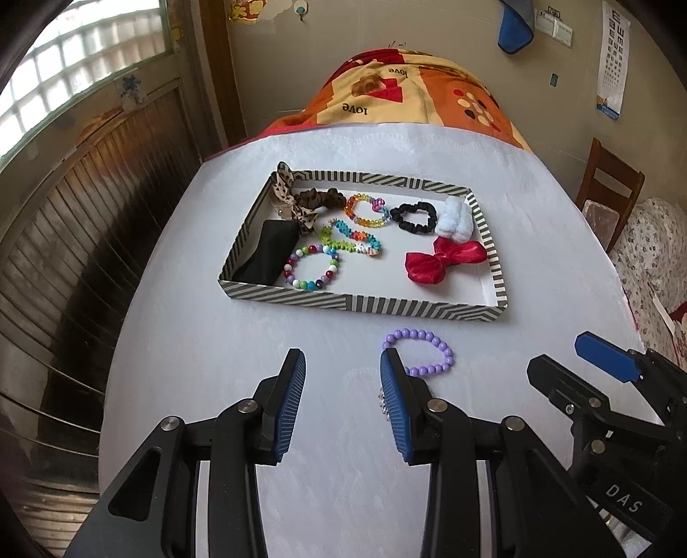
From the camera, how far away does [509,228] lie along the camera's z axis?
0.378 m

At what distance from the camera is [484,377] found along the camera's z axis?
0.810 ft

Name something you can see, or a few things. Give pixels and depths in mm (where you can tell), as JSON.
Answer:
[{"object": "black case", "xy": [269, 254], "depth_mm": 298}, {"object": "striped tray", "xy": [357, 304], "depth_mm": 275}, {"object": "multicolour bead bracelet", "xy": [311, 271]}, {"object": "wooden chair", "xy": [610, 189]}, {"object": "red bow", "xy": [442, 260], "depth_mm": 307}, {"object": "orange patterned blanket", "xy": [408, 99], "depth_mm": 458}]

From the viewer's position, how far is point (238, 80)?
0.581 meters

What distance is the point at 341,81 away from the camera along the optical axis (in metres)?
0.523

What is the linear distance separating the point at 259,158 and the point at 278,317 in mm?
323

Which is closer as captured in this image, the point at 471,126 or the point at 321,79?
the point at 471,126

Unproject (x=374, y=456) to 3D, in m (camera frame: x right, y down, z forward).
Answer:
(0.029, 0.157, 0.208)

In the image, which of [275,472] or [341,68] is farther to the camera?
[341,68]

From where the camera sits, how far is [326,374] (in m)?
0.254

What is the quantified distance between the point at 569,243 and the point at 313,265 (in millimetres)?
481

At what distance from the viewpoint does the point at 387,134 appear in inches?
17.19

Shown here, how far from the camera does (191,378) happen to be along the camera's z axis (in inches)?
9.66

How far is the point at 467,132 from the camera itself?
0.436 m

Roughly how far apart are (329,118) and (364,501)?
602 millimetres

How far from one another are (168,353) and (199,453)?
25.8 cm

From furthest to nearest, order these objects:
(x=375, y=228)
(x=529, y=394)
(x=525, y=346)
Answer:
(x=375, y=228) → (x=525, y=346) → (x=529, y=394)

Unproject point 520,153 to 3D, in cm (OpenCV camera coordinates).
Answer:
(40.8, -31.0, 44.8)
